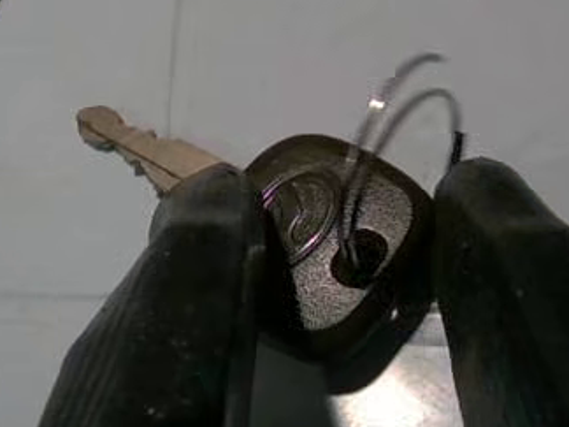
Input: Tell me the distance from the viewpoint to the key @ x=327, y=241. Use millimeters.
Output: 106 millimeters.
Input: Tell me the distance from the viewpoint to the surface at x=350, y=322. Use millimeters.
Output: 103 millimeters.
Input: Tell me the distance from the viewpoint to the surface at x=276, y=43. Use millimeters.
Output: 140 millimeters.
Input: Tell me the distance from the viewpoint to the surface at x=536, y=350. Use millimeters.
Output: 67 millimeters.
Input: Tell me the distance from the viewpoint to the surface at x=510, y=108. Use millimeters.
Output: 118 millimeters.
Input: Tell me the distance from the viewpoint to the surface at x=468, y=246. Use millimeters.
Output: 92 millimeters.
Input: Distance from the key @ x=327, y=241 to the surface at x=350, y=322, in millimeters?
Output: 12 millimeters.
